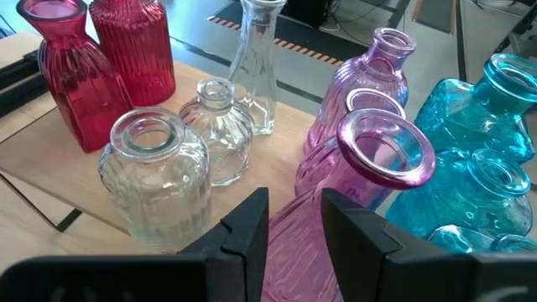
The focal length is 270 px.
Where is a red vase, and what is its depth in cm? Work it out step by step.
Position in the image: (86, 87)
Edge pixels: (47, 80), (102, 54)
Apparent size = sqrt((102 - 47)^2 + (80 - 54)^2) = 61 px
Actual size: about 4.2 cm
Distance = focal length * actual size / apparent size = 270 * 4.2 / 61 = 18.6 cm
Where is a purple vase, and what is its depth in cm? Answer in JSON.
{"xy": [377, 143], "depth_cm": 10.4}
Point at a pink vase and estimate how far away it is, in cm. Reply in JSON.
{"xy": [364, 97], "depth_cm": 16.8}
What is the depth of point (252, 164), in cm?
25.4
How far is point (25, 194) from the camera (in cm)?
34.6
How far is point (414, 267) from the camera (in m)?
0.051
